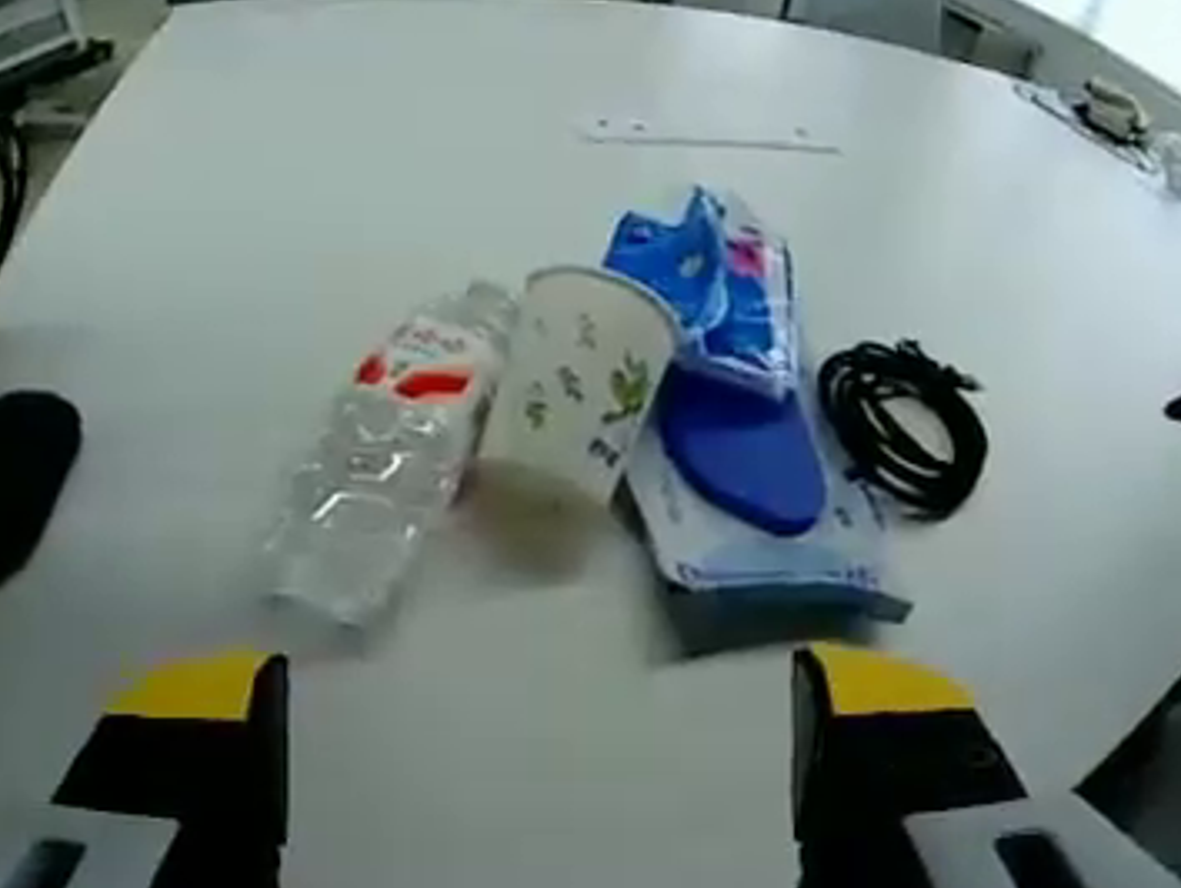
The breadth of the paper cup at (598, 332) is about 52 millimetres.
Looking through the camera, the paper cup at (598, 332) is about 257 millimetres away.
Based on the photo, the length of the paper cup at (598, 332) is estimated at 86 millimetres.
